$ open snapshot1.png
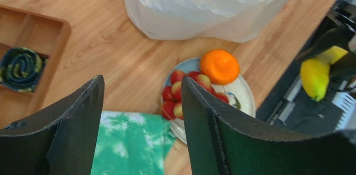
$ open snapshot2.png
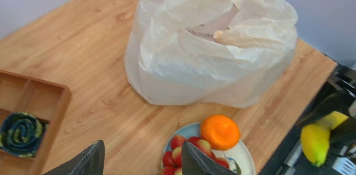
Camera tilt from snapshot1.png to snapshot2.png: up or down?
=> up
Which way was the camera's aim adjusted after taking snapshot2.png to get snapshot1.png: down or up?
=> down
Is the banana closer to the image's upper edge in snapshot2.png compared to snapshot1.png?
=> no
